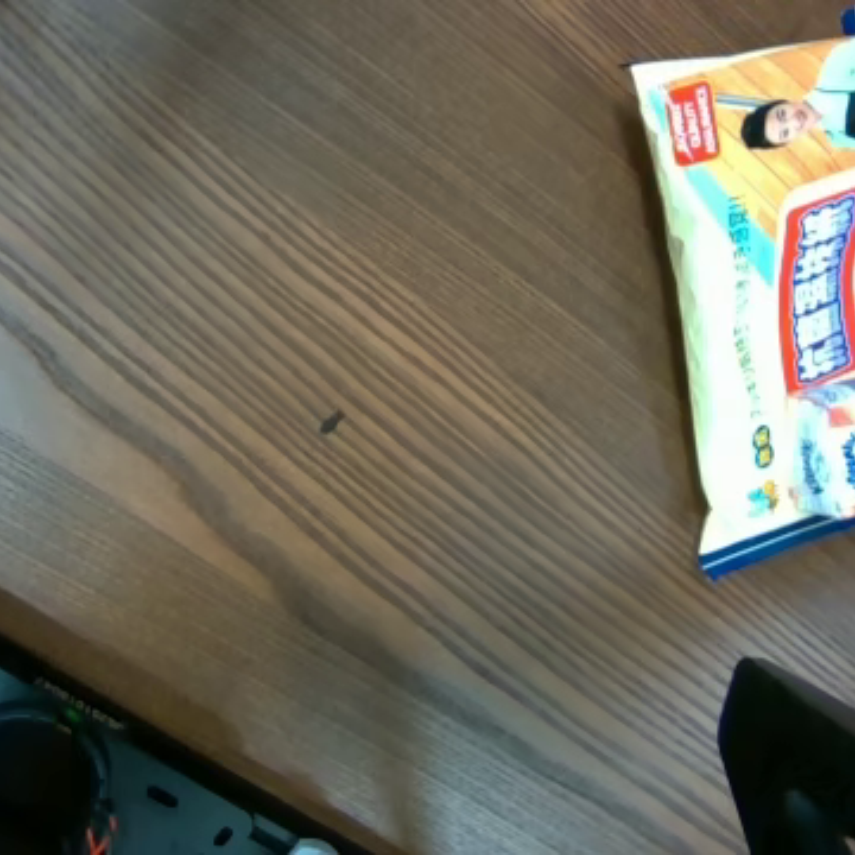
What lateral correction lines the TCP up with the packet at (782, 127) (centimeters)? Right 16.7 centimetres.
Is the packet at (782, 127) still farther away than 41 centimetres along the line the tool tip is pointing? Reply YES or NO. NO.
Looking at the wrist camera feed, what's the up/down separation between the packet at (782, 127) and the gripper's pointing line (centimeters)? Up 4.8 centimetres.
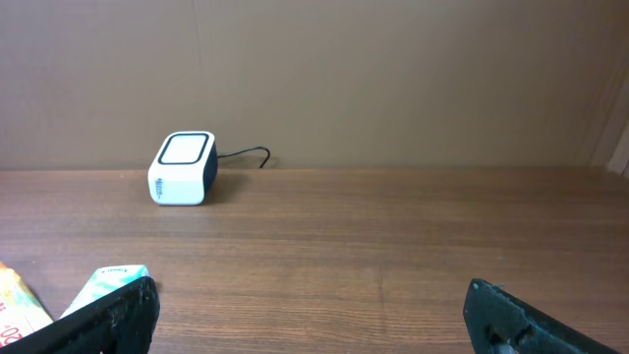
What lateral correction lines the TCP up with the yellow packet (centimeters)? Left 26.7 centimetres.
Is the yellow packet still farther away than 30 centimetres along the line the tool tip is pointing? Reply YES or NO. NO.
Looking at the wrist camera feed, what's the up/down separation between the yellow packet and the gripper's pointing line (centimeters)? Down 17.1 centimetres.
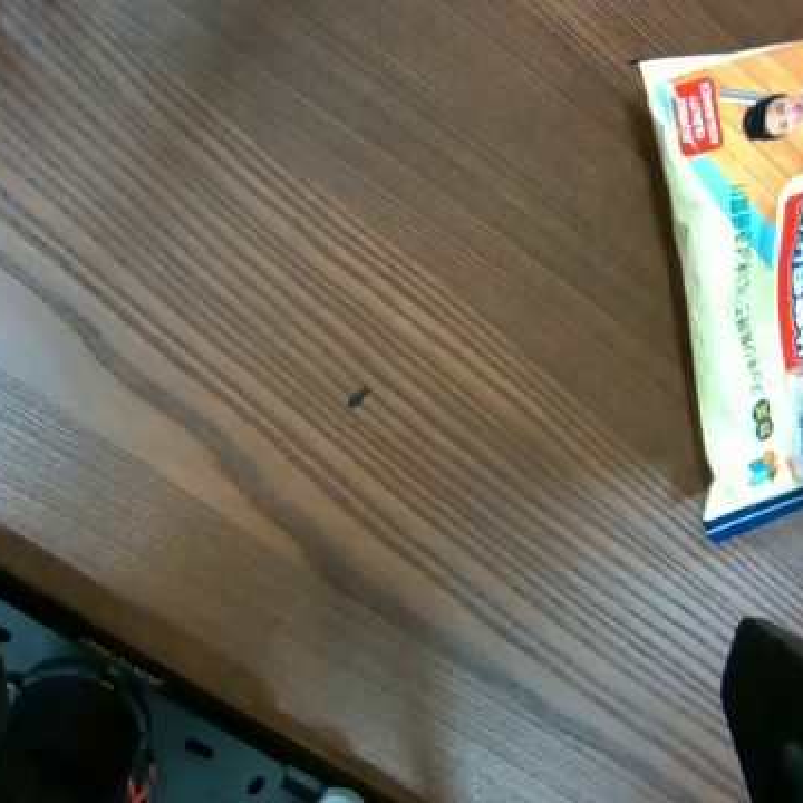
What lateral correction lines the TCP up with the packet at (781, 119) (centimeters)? Right 16.7 centimetres.
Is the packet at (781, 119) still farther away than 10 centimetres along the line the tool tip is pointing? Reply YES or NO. YES.
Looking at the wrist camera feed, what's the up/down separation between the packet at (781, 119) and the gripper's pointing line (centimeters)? Up 4.8 centimetres.
